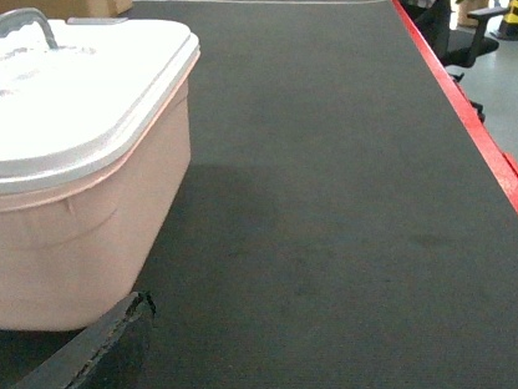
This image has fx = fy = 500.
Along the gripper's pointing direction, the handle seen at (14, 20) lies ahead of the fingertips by 33.0 cm.
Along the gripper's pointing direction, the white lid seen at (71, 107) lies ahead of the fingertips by 23.4 cm.
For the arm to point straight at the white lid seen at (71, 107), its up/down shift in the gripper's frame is 4.5 cm down.
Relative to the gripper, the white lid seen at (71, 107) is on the left.
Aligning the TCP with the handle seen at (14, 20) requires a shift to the left.
